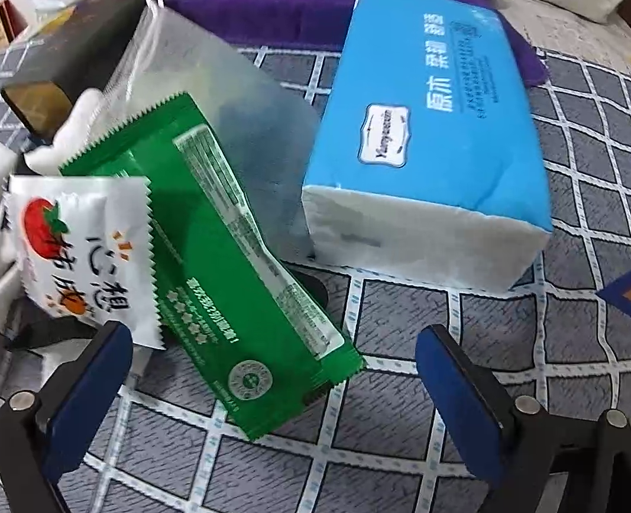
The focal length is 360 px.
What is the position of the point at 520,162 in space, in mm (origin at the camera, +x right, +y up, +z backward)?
(73, 31, -110)

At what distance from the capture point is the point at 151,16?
102mm

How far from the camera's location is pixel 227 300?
0.404 ft

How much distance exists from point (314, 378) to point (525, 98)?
0.143 metres

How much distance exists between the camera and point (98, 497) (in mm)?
115

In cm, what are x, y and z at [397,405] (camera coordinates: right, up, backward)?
(3.3, -5.8, -13.2)

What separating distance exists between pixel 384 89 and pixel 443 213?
0.055 meters

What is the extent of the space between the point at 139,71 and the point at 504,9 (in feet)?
1.132

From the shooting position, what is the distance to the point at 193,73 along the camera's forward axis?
0.403 feet

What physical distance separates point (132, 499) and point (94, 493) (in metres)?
0.021

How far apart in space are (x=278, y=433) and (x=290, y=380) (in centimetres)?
2.3

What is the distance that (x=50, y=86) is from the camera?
0.152 metres

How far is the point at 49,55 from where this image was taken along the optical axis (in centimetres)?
16.3

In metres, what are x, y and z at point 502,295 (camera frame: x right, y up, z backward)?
(0.082, -0.018, -0.144)

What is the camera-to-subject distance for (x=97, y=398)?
77mm

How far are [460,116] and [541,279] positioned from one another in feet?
0.275

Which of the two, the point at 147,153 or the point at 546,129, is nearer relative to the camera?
the point at 147,153

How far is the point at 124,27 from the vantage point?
0.183m

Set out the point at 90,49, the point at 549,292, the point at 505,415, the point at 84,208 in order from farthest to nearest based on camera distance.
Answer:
the point at 90,49
the point at 549,292
the point at 84,208
the point at 505,415

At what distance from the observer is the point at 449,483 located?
11.3cm

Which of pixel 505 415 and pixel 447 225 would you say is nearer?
pixel 505 415

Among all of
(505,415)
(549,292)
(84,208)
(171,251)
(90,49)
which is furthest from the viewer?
(90,49)
